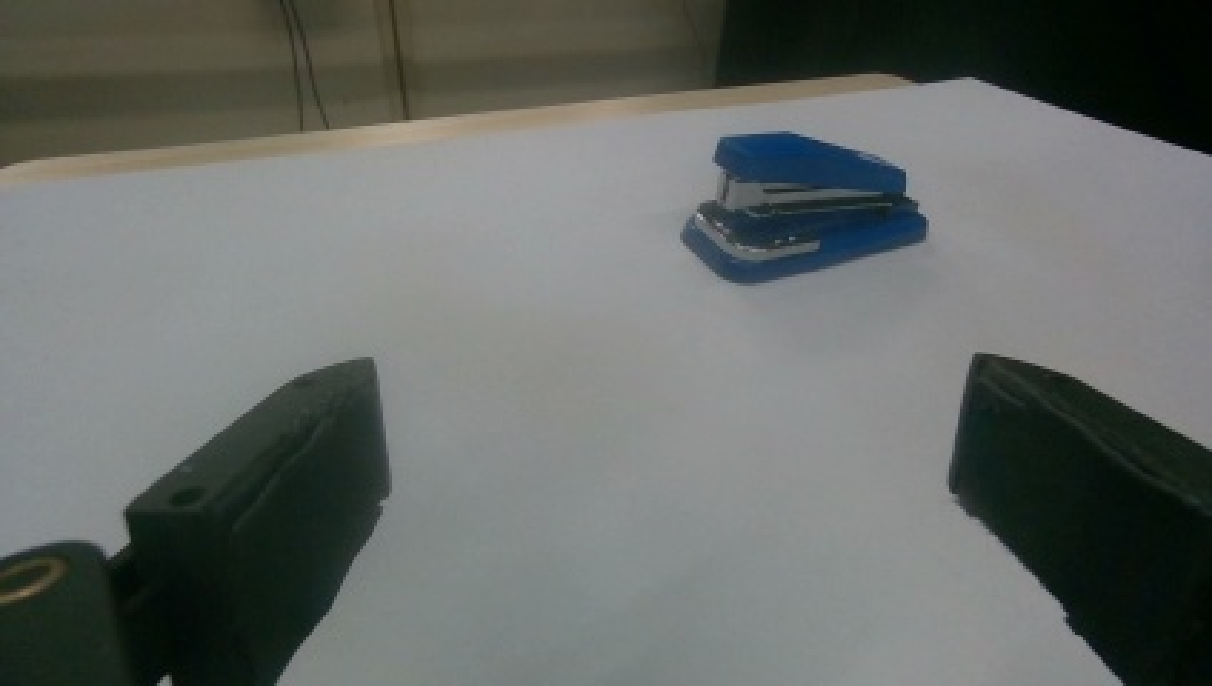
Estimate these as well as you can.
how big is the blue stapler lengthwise 11.7 centimetres
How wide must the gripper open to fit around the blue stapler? 6.6 centimetres
